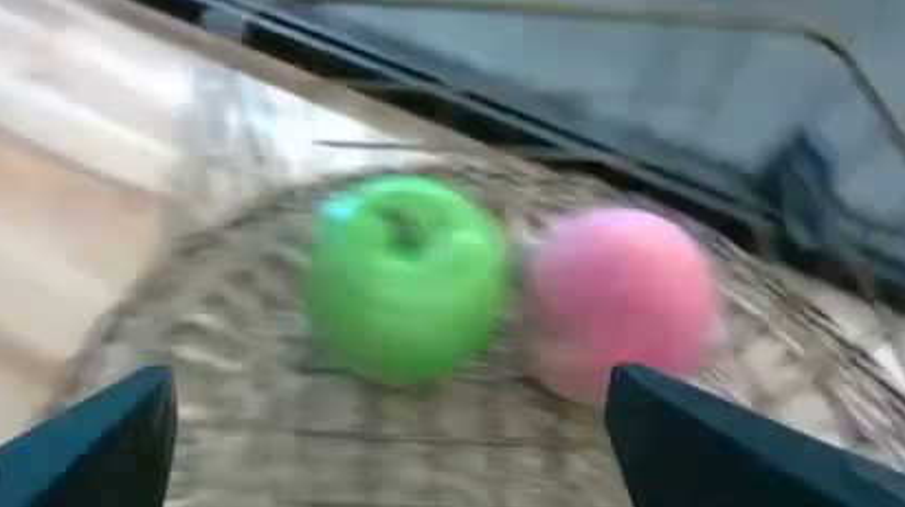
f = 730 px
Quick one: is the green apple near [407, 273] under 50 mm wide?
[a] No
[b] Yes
[a] No
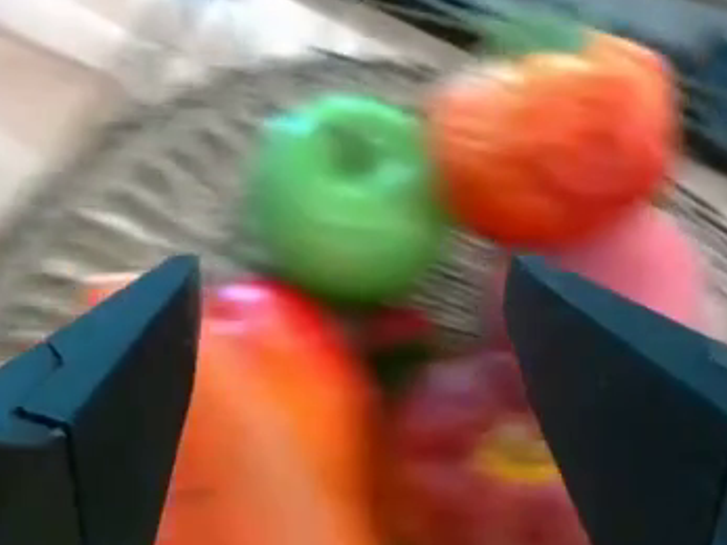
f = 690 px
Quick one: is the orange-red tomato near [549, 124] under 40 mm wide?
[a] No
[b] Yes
[a] No
